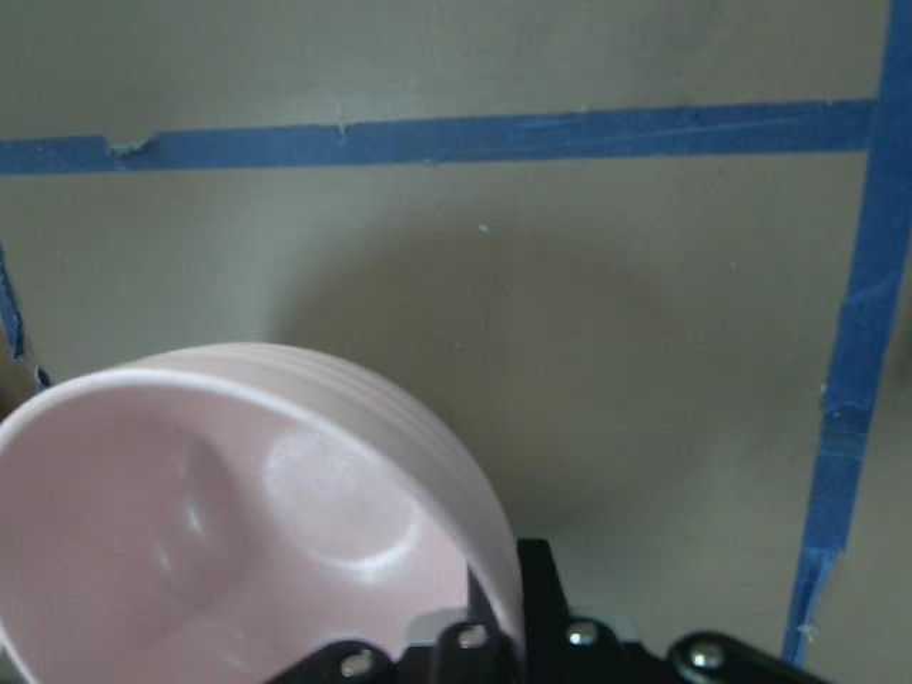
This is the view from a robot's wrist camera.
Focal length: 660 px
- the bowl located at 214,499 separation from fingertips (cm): 8.4
